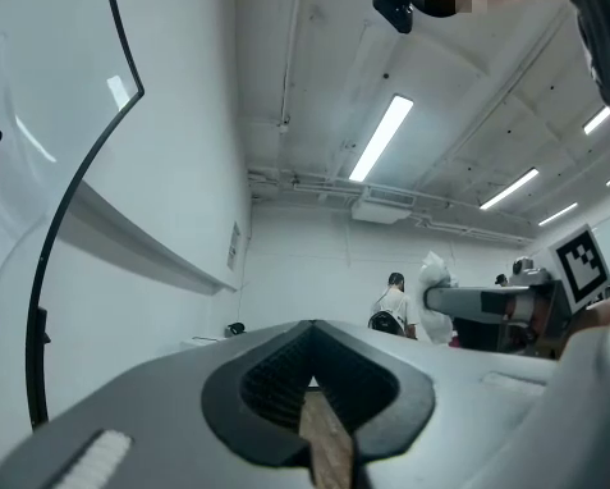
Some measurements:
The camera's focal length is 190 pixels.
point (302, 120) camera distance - 2.11 m
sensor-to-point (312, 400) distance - 2.31 m
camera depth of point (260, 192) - 3.19 m
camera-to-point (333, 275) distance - 3.18 m
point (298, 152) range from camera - 2.62 m
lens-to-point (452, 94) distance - 1.55 m
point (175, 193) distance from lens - 0.93 m
